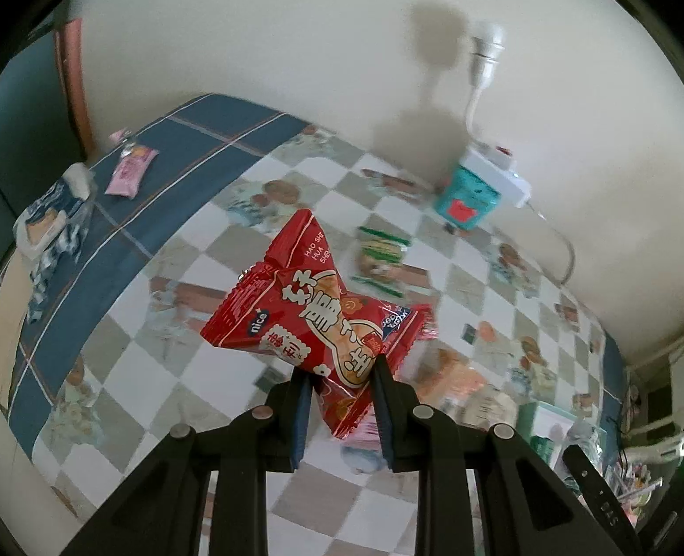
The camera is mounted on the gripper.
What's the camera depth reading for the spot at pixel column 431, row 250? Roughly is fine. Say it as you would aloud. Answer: Thirty-six centimetres
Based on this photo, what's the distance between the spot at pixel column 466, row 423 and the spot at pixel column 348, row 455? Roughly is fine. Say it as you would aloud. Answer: Fourteen centimetres
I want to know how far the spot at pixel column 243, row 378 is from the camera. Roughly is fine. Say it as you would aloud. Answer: Twenty-two centimetres
